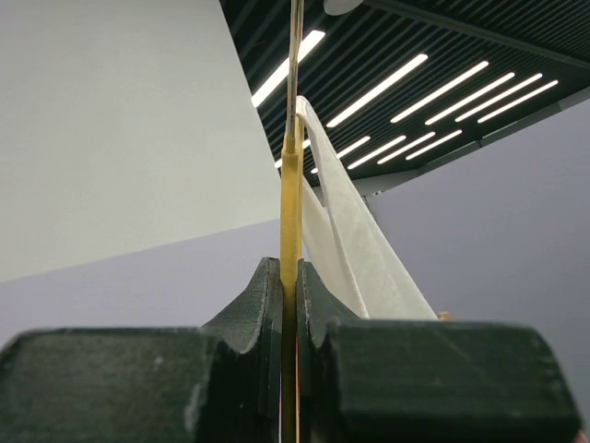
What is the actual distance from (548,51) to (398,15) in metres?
2.161

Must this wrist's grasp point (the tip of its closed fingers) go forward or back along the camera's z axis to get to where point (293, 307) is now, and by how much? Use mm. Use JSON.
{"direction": "back", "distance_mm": 38}

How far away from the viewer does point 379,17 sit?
228.0 cm

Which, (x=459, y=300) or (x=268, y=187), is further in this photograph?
(x=268, y=187)

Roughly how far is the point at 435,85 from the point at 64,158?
3484mm

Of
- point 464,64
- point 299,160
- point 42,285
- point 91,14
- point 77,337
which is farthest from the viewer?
point 464,64

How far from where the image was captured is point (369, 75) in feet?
9.560

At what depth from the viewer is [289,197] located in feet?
0.403

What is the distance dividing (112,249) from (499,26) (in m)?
3.315

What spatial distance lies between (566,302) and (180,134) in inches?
36.95

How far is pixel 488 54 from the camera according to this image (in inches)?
126.17

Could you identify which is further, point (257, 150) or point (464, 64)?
point (464, 64)

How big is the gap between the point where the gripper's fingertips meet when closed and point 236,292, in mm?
614

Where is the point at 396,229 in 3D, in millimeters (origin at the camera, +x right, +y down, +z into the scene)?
(288, 17, 1032)

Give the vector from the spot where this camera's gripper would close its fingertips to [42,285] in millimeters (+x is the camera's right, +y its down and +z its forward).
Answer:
(-366, 73, 374)

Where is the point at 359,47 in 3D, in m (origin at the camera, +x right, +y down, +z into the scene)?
(0.444, -1.233, 2.526)

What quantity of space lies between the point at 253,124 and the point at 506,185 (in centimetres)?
70.9

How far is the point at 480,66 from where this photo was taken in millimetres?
3349

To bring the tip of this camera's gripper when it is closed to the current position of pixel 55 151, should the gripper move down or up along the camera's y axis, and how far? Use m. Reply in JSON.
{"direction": "up", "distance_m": 0.163}

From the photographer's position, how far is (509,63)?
348.8 cm

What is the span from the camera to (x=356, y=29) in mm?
2293

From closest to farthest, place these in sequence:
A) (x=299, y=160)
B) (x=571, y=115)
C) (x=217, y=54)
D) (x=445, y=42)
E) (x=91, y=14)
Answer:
(x=299, y=160)
(x=571, y=115)
(x=91, y=14)
(x=217, y=54)
(x=445, y=42)

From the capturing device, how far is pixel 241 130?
107.0 centimetres

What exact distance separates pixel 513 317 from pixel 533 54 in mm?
3719

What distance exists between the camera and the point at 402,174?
220.20 inches

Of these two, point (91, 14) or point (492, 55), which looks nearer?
point (91, 14)

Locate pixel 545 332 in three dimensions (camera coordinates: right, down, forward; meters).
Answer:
(0.516, 0.226, 0.741)
